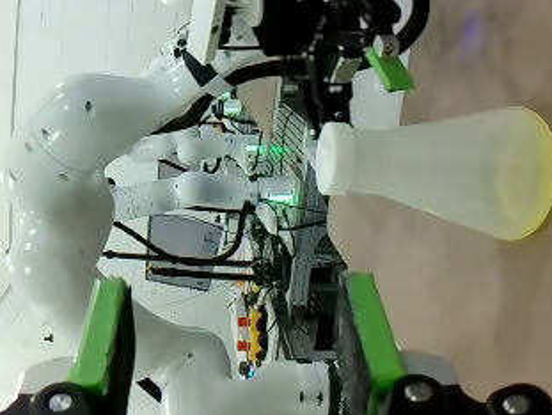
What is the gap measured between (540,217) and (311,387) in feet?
1.866

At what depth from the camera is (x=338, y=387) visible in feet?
3.083

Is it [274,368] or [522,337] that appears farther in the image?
[274,368]

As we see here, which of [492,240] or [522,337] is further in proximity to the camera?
[492,240]

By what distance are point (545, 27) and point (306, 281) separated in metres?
1.657

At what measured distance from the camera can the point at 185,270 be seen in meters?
2.485

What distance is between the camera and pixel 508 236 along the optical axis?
0.469 m

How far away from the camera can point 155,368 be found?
2.828 feet

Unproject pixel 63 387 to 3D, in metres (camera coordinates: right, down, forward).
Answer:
(-0.037, 0.033, 0.107)

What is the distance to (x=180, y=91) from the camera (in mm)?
619

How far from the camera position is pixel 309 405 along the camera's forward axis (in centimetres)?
93.0

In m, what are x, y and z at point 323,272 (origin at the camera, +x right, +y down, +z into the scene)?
(0.164, 0.221, 2.182)

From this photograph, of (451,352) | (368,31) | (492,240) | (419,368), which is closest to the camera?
(419,368)

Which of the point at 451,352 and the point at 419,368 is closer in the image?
the point at 419,368

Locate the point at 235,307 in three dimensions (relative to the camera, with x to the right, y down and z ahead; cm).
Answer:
(-15.4, 39.2, 248.4)

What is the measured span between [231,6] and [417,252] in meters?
0.342

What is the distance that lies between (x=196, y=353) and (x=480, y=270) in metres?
0.476

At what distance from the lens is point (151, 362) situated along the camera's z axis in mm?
859

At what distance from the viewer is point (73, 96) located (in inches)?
23.00

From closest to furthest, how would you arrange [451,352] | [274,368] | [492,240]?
[492,240] < [451,352] < [274,368]

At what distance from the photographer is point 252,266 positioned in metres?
2.369

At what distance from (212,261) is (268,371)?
1458mm

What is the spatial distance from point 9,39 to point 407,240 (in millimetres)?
3994
